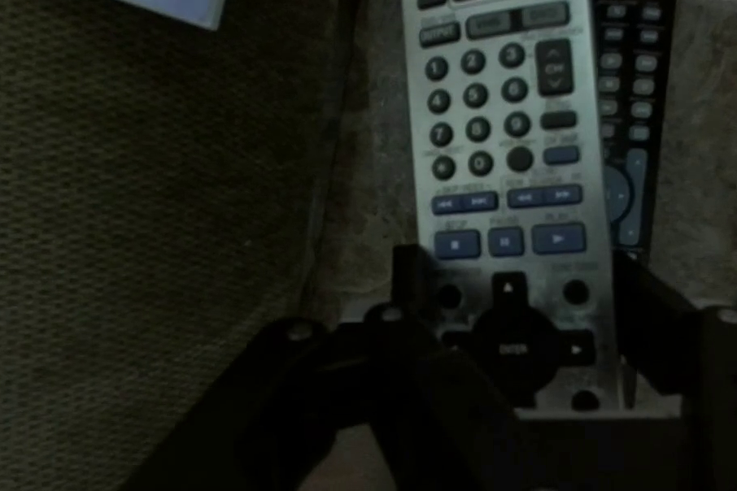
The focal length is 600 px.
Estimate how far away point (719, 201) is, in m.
0.27
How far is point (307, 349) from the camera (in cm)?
11.1
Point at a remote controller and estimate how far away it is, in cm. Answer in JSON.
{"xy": [498, 18], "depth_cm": 15.4}
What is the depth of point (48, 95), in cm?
15.9
